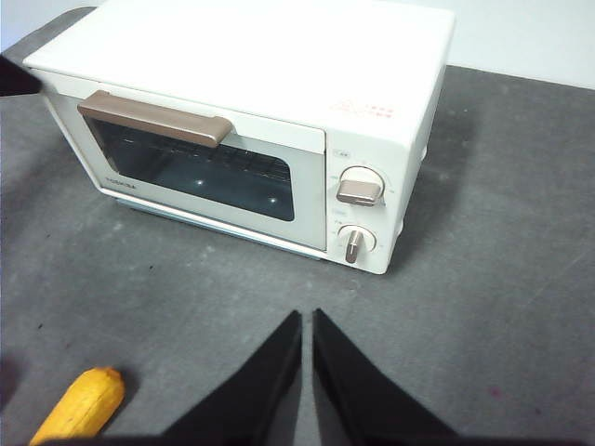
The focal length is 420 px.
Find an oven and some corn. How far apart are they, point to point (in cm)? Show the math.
Oven: pixel (252, 56), depth ≈ 37.4 cm
Corn: pixel (85, 405), depth ≈ 34.9 cm
Gap in the image plane ≈ 33.0 cm
Depth gap = 37.4 − 34.9 = 2.5 cm
Straight-line distance = √(gap in the image plane² + depth gap²) = √(33.0² + 2.5²) = 33.1 cm
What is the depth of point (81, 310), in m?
0.448
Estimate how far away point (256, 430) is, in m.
0.066
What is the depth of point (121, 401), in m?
0.385
